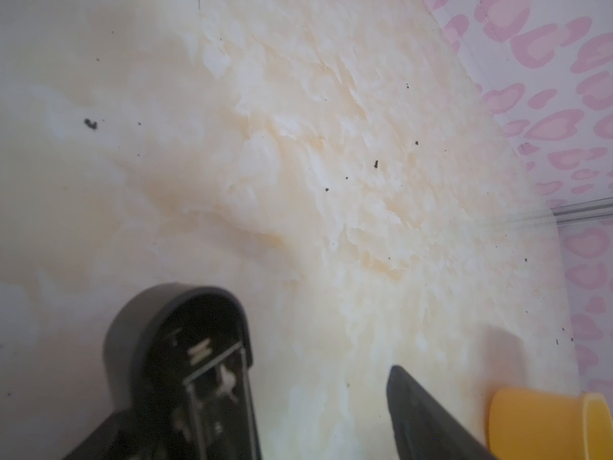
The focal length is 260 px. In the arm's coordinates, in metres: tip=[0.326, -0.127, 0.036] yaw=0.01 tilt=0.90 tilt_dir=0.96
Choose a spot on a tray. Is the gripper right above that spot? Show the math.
Tray: at (543, 426)
Going straight down, the gripper lands at: (236, 365)
Error right in the picture ≈ 0.262 m
Error up in the picture ≈ -0.072 m
Picture right, in the arm's axes = (cos(yaw), sin(yaw)) = (cos(0.01), sin(0.01)) = (1.000, 0.010)
Picture up, in the arm's axes = (-sin(yaw), cos(yaw)) = (-0.010, 1.000)
Move = error right × picture right + error up × picture up = 0.262 × (1.000, 0.010) + (-0.072) × (-0.010, 1.000) = (0.263, -0.069) m
Target = tip + move = (0.326, -0.127) + (0.263, -0.069) = (0.589, -0.196) m
Length of the move = √(0.263² + (-0.069)²) = 0.272 m
Lined up (within 0.02 m)? 0.272 ≥ 0.02, so no
